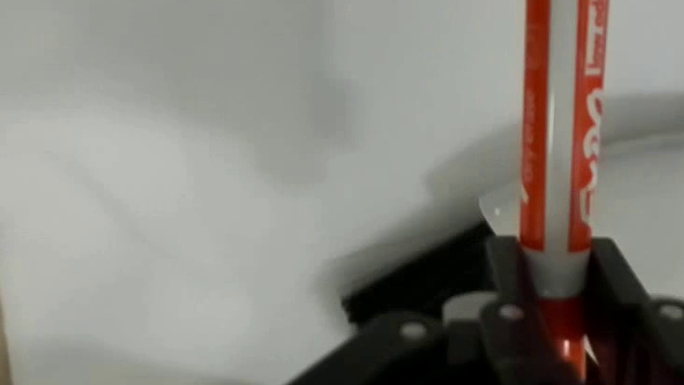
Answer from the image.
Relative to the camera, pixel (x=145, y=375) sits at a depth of 27 centimeters.
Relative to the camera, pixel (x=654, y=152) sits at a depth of 22 centimeters.
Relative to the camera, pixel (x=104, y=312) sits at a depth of 27 centimeters.
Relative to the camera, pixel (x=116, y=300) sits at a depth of 26 centimeters.
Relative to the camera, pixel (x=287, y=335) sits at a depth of 26 centimeters.
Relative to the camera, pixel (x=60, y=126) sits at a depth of 24 centimeters.
